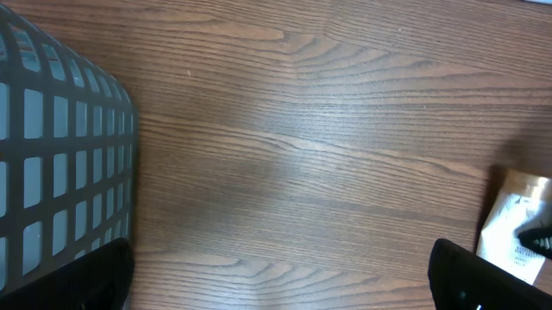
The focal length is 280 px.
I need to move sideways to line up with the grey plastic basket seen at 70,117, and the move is 13.2 cm to the left.
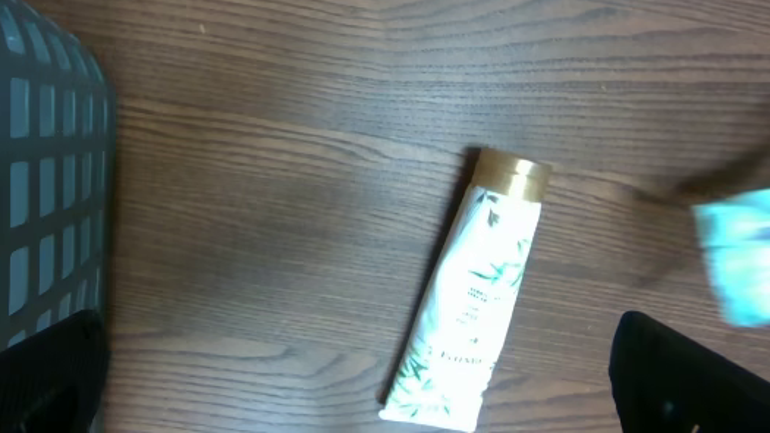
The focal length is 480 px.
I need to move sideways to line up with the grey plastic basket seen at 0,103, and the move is 13.3 cm to the left.
